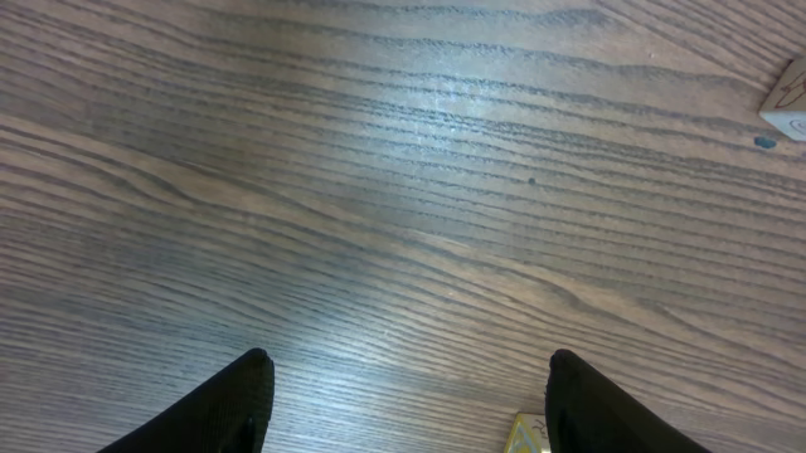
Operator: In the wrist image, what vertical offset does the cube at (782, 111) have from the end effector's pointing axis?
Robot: The TCP, moving up or down in the tool frame to center on the cube at (782, 111), needs to go 3.7 centimetres up.
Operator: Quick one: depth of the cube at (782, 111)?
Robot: Relative to the camera, the cube at (782, 111) sits at a depth of 19.4 centimetres.
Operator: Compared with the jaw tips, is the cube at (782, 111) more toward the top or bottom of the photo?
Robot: The cube at (782, 111) is nearer the top of the photo than the jaw tips.
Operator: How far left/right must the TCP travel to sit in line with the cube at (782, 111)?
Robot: Measured left/right from the fingertips, the cube at (782, 111) sits 18.1 centimetres right.
